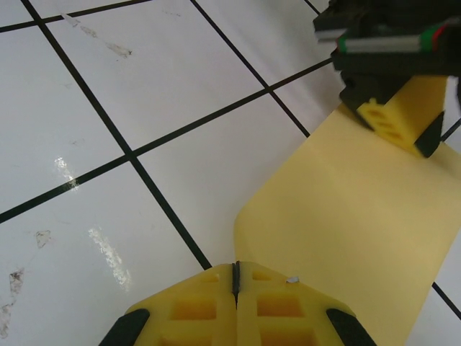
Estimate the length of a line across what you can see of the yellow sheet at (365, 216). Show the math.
True size ~ 11.1 cm
Endpoints: (282, 166), (442, 263)
Apparent size = sqrt((442 - 282)**2 + (263 - 166)**2) = 187 px
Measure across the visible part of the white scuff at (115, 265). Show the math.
True size ~ 3.0 cm
Endpoints: (93, 228), (129, 287)
Apparent size = sqrt((129 - 93)**2 + (287 - 228)**2) = 69 px
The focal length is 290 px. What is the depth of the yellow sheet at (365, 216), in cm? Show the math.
Distance from the camera = focal length * true size / apparent size = 290 * 11.1 / 187 = 17.2 cm
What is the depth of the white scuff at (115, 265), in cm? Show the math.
Distance from the camera = focal length * true size / apparent size = 290 * 3.0 / 69 = 12.6 cm
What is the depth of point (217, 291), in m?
0.072
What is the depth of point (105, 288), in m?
0.116
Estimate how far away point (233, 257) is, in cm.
13.6
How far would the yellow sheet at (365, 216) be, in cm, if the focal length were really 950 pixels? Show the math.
Distance from the camera = focal length * true size / apparent size = 950 * 11.1 / 187 = 56.4 cm
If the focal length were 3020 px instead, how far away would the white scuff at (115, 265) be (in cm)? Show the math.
Distance from the camera = focal length * true size / apparent size = 3020 * 3.0 / 69 = 131.3 cm
